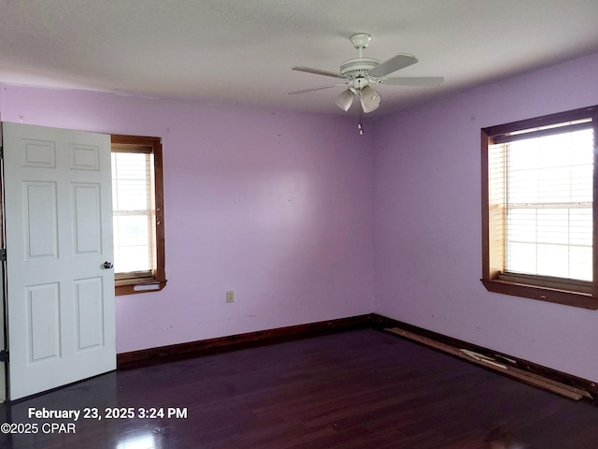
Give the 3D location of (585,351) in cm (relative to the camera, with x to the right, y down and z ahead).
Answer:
(206, 91, 319)

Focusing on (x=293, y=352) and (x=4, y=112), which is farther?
(x=293, y=352)

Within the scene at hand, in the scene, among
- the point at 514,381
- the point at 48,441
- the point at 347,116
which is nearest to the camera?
the point at 48,441

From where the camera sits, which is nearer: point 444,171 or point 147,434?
point 147,434

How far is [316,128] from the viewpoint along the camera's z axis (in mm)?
4961

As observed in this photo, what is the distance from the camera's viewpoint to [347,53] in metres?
3.03

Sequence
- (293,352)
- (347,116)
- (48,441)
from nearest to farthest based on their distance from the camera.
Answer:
(48,441) < (293,352) < (347,116)

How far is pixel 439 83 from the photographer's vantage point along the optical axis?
2797 millimetres

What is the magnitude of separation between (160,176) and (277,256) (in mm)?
1464

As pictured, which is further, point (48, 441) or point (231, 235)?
point (231, 235)

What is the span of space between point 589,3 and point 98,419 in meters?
3.74

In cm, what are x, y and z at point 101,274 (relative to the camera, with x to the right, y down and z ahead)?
(-164, 42, 369)

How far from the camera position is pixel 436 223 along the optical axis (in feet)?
14.6

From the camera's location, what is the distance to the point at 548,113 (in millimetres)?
3385

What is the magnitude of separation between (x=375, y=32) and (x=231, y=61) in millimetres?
1051

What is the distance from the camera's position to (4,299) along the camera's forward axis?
10.5 ft

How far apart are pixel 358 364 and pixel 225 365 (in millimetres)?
1155

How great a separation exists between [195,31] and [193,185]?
1.92m

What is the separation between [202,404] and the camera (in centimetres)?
308

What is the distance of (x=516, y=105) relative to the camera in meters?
3.62

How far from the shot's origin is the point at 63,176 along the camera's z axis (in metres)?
3.46

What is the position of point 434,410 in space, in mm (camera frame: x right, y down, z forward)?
(906, 1236, 2955)

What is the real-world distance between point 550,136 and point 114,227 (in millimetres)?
3742
